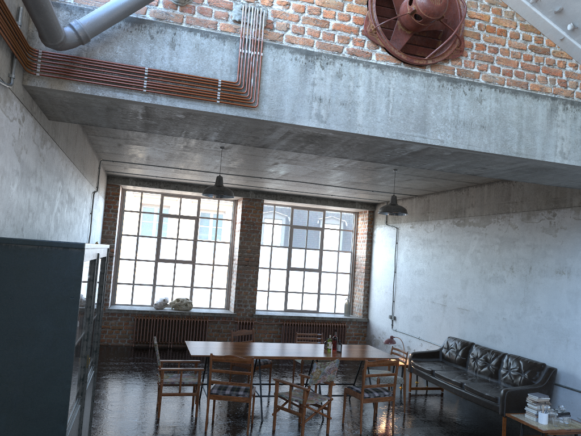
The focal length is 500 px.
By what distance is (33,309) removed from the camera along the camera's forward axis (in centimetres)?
317

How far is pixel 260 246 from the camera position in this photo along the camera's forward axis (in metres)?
12.7

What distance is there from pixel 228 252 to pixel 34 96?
9.43m

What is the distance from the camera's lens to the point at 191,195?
13.0 m

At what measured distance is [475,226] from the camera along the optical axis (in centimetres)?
932

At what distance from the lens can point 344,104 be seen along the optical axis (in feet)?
14.5

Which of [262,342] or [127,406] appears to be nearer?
[127,406]

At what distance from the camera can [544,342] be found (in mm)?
7506

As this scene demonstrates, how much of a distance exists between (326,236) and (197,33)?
33.7 ft

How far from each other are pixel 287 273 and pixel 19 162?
400 inches

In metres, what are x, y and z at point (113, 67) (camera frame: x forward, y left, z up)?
(3.86, 1.36, 1.15)

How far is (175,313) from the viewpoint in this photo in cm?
1191

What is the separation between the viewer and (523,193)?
26.9 feet

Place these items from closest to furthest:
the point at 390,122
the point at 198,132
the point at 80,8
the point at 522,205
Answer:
the point at 80,8 → the point at 390,122 → the point at 198,132 → the point at 522,205

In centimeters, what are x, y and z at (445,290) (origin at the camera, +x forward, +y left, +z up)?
(1008, -310, -145)

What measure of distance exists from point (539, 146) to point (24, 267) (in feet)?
15.2

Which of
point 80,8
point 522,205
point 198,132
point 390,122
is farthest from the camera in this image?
point 522,205

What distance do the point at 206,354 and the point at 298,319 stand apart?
6138 millimetres

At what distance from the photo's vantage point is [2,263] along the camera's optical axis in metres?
3.13

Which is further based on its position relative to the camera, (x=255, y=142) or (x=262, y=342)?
(x=262, y=342)

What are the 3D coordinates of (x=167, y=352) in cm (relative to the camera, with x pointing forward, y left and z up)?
(1122, 275, -299)

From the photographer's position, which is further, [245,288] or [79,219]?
[245,288]

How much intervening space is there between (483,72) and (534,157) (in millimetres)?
977
